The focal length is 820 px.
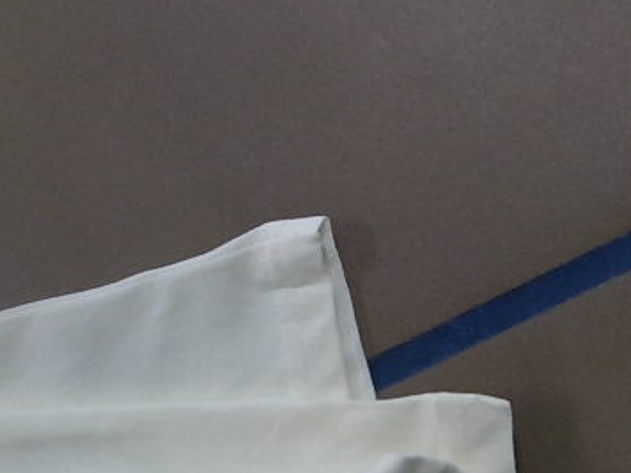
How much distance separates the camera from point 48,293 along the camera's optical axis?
0.881 ft

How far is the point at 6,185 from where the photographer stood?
27.8 cm

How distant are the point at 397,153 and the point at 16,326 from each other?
132mm

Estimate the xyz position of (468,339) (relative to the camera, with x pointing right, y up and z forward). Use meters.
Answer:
(0.044, -0.029, 0.229)

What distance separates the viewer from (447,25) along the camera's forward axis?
24.4cm

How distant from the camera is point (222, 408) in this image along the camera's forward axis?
0.799ft

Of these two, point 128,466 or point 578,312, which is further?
point 128,466

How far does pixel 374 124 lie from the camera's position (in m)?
0.246

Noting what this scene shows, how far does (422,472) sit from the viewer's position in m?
0.225

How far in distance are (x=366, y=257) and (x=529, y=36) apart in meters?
0.080

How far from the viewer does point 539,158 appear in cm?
23.1

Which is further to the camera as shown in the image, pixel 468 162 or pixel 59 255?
pixel 59 255

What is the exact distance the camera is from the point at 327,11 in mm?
254

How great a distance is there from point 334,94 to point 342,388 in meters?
0.088

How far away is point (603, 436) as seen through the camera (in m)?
0.217

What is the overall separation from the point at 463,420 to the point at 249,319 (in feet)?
0.227

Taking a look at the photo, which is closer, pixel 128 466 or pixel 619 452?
pixel 619 452

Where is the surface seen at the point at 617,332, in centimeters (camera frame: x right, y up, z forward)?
(8.4, -2.6, 21.9)

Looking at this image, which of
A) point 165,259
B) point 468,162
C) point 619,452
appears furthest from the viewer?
point 165,259

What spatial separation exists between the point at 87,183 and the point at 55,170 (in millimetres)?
12

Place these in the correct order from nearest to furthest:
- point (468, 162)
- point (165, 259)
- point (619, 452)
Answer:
1. point (619, 452)
2. point (468, 162)
3. point (165, 259)

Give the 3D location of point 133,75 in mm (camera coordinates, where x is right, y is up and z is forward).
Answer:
(-57, 51, 269)
